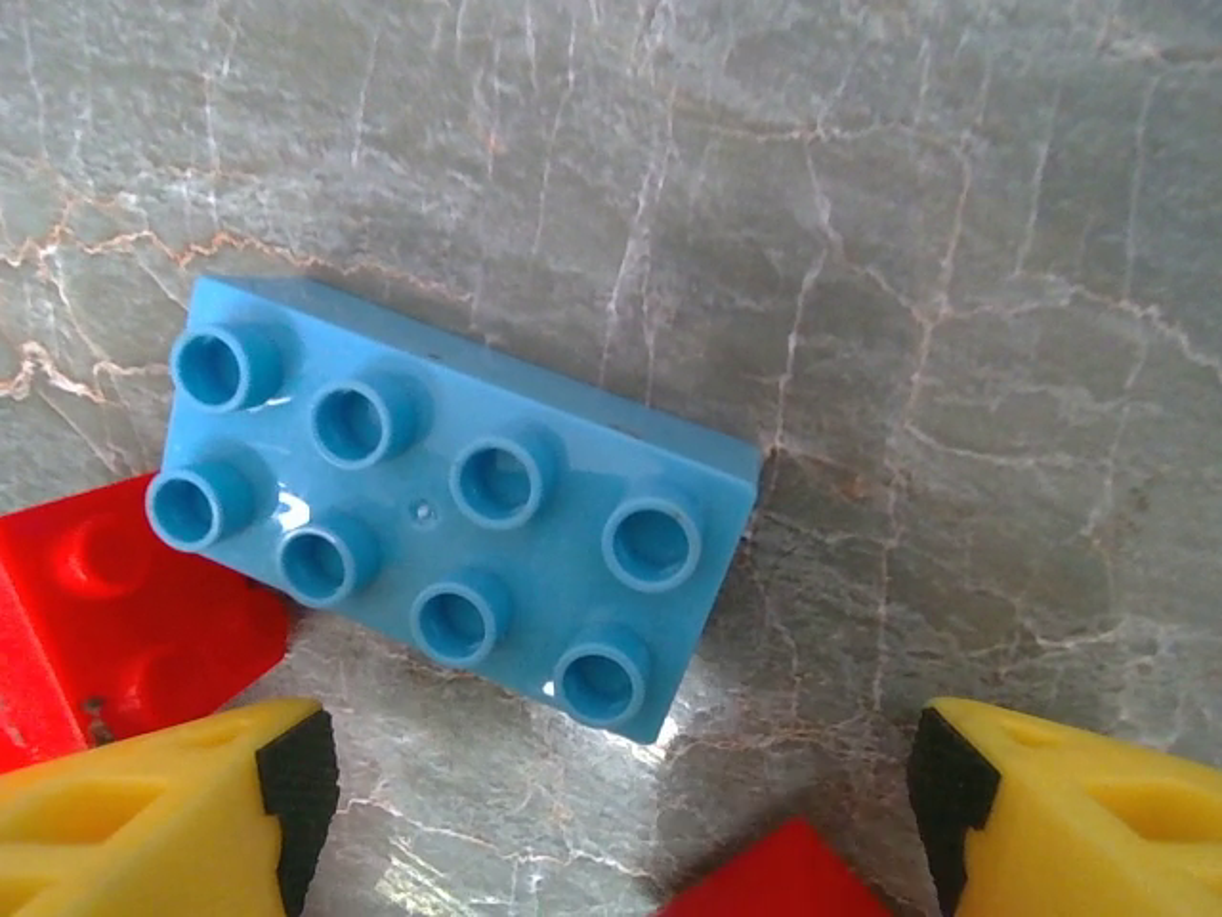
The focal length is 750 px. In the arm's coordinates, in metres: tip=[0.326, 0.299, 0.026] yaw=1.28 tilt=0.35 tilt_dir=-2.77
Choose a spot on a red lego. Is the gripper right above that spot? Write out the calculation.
Red lego: pixel (128, 635)
Going straight down, the gripper lands at: (634, 703)
Error right in the image ≈ -0.052 m
Error up in the image ≈ 0.017 m
Image right, in the arm's axes = (cos(yaw), sin(yaw)) = (cos(1.28), sin(1.28)) = (0.287, 0.958)
Image up, in the arm's axes = (-sin(yaw), cos(yaw)) = (-0.958, 0.287)
Move = error right * image right + error up * image up = -0.052 * (0.287, 0.958) + 0.017 * (-0.958, 0.287) = (-0.031, -0.045) m
Target = tip + move = (0.326, 0.299) + (-0.031, -0.045) = (0.295, 0.254) m
Length of the move = sqrt((-0.031)^2 + (-0.045)^2) = 0.055 m
Lined up (within 0.02 m)? 0.055 >= 0.02, so no
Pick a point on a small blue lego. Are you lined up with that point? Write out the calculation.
Small blue lego: pixel (516, 520)
Going straight down, the gripper lands at: (634, 703)
Error right in the image ≈ -0.007 m
Error up in the image ≈ 0.032 m
Image right, in the arm's axes = (cos(yaw), sin(yaw)) = (cos(1.28), sin(1.28)) = (0.287, 0.958)
Image up, in the arm's axes = (-sin(yaw), cos(yaw)) = (-0.958, 0.287)
Move = error right * image right + error up * image up = -0.007 * (0.287, 0.958) + 0.032 * (-0.958, 0.287) = (-0.033, 0.002) m
Target = tip + move = (0.326, 0.299) + (-0.033, 0.002) = (0.293, 0.301) m
Length of the move = sqrt((-0.033)^2 + 0.002^2) = 0.033 m
Lined up (within 0.02 m)? 0.033 >= 0.02, so no
